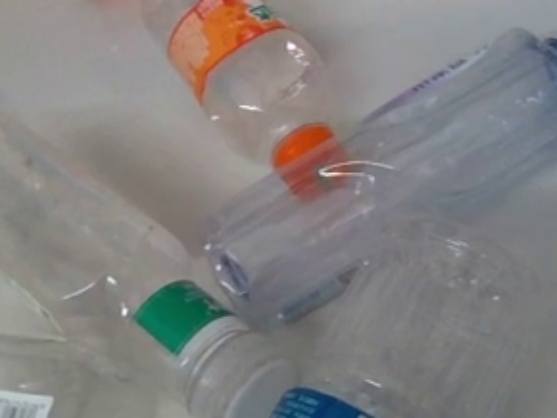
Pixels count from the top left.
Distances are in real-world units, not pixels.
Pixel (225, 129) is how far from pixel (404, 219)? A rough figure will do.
My estimate is 11 cm.
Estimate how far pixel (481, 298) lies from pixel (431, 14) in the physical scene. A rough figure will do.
Roughly 20 cm.
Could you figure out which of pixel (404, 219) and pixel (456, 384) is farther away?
Pixel (404, 219), I'd say.
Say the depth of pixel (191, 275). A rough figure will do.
About 34 cm from the camera.
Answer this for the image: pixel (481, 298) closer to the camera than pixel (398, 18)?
Yes
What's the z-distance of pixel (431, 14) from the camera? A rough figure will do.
Roughly 40 cm.
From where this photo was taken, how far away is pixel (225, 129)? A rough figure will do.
Roughly 36 cm.
